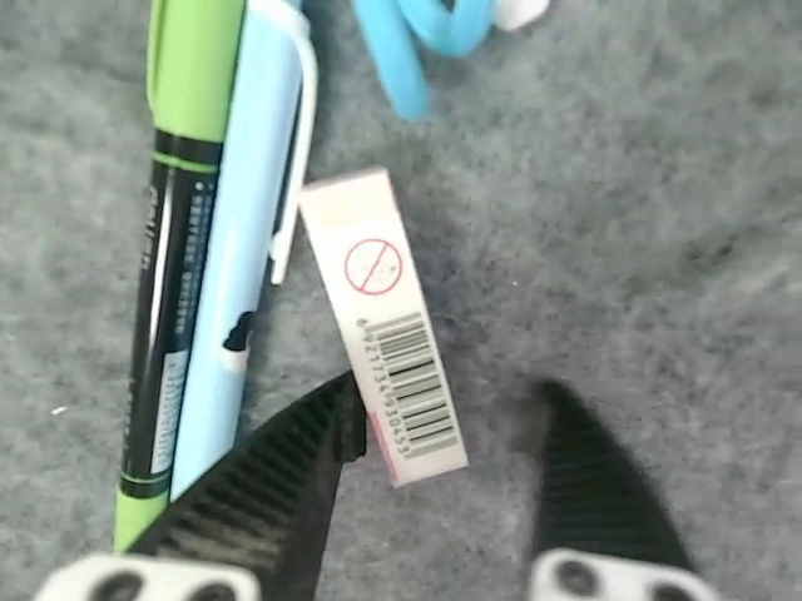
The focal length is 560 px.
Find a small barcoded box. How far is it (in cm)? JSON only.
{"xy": [382, 319], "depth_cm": 10.8}
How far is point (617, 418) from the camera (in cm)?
12.4
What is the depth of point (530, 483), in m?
0.128
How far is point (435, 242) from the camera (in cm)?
11.2
